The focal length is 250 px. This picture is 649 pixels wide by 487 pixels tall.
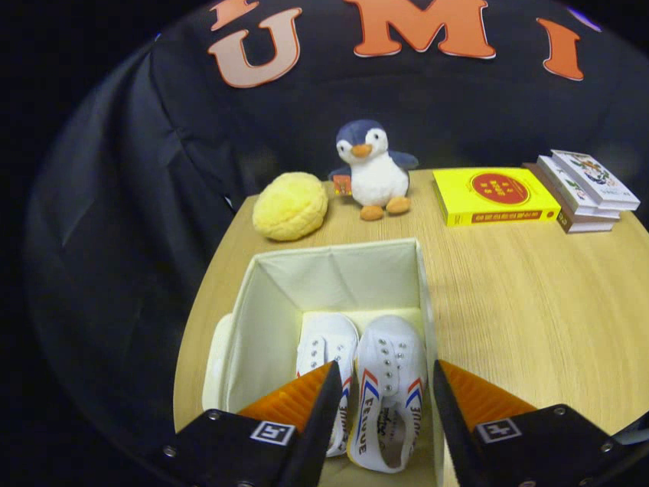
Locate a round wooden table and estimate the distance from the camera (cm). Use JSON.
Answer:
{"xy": [562, 308], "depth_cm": 24.0}

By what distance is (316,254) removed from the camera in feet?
0.86

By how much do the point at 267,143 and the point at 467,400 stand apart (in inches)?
34.23

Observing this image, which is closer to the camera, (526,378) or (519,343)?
(526,378)

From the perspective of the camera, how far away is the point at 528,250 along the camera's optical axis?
0.34 meters

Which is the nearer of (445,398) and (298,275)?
(445,398)

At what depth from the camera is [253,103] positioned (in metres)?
0.65

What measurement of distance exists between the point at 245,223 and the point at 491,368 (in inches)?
26.12

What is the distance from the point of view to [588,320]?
0.20 meters

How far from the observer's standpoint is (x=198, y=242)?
2.995ft

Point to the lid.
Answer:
(216, 362)

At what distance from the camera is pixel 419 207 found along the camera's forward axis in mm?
500

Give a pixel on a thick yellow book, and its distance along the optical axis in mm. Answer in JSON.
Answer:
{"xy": [494, 196], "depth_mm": 413}

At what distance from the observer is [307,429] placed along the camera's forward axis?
73 mm

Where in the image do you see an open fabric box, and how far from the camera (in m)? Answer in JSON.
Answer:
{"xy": [255, 316], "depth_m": 0.261}

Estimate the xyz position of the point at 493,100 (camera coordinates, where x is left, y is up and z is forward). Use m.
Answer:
(-0.396, 0.452, 0.443)

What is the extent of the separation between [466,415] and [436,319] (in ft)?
0.89

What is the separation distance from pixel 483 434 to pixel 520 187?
0.56 metres

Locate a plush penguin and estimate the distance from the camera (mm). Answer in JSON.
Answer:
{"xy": [370, 171], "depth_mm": 457}

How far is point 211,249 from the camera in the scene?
0.96 metres

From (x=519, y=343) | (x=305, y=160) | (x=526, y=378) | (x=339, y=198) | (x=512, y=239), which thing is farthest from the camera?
(x=305, y=160)

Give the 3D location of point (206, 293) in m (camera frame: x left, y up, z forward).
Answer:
(0.269, -0.117, 0.507)
